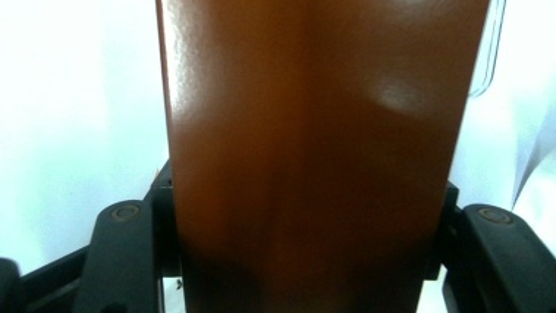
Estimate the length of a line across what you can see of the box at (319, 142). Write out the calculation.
True size ~ 5.8 cm
Edge pixels: (169, 142), (455, 142)
Apparent size = 455 - 169 = 286 px
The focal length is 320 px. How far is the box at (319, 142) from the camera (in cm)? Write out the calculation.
Distance = focal length * true size / apparent size = 320 * 5.8 / 286 = 6.5 cm
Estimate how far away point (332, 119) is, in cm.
6.3
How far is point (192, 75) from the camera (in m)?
0.061
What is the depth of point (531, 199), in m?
0.254
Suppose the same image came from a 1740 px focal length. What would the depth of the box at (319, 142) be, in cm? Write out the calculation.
Distance = focal length * true size / apparent size = 1740 * 5.8 / 286 = 35.3 cm
